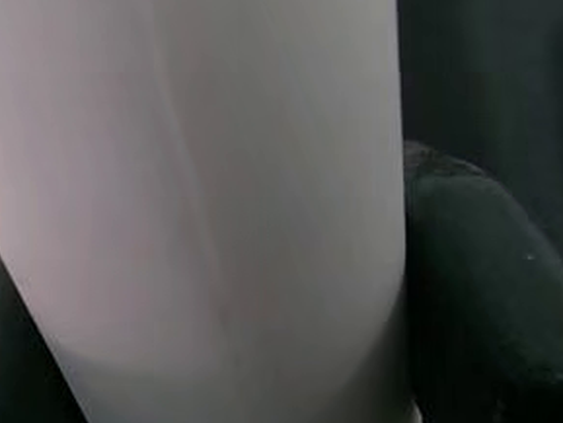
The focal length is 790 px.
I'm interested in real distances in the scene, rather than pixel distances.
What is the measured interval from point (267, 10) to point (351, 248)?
0.019 m

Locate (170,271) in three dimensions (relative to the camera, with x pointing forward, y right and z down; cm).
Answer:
(5.6, -0.8, 0.4)

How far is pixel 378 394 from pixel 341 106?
1.13 inches

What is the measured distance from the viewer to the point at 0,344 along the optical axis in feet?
0.206

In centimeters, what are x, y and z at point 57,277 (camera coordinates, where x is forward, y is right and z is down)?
(5.7, -1.7, 0.5)

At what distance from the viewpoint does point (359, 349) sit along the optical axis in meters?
0.067

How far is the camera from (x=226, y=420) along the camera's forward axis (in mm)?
66

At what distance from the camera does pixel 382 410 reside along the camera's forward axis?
0.074m

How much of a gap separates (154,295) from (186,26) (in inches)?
0.76

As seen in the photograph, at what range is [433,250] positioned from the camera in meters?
0.070

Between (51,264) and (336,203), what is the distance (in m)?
0.021

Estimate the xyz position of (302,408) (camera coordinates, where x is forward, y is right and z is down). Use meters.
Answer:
(0.067, 0.002, 0.016)

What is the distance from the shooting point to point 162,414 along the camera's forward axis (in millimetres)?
65

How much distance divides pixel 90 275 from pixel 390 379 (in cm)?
3.0

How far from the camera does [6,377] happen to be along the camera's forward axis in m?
0.061

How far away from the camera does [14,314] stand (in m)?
0.066

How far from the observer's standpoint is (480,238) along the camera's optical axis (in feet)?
0.226
